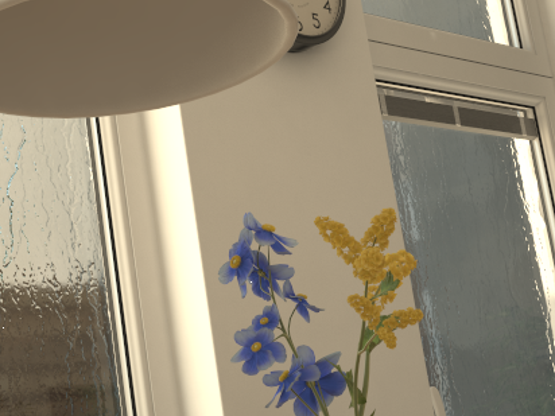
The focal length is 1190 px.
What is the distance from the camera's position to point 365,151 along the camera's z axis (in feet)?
9.81

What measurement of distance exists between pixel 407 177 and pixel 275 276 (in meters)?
2.42

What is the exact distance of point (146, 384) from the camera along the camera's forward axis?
2516 mm

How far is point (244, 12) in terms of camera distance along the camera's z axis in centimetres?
81

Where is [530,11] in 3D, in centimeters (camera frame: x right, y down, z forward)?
(81, -63, 387)

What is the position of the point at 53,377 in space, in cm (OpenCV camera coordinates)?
(-45, 34, 240)

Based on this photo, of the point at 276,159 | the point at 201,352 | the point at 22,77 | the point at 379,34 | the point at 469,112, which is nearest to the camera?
the point at 22,77

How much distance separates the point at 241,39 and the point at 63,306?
173cm

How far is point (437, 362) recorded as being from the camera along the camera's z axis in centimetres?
315

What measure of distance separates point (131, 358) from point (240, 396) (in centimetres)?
25

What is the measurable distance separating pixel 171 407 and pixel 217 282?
29 centimetres

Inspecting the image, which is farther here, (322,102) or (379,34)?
(379,34)

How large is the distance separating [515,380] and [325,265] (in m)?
0.88

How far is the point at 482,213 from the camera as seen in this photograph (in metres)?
3.47

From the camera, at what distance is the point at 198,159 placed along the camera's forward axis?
2592mm

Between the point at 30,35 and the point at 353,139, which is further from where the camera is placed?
the point at 353,139

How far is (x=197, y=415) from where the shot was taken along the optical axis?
98.7 inches

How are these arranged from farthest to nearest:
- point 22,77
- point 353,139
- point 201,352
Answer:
1. point 353,139
2. point 201,352
3. point 22,77

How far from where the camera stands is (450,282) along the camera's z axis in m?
3.28

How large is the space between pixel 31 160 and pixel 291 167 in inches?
24.4

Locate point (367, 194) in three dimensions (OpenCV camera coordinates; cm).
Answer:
(22, -3, 295)

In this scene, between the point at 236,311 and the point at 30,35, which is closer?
the point at 30,35

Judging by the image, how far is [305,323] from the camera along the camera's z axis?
8.80ft
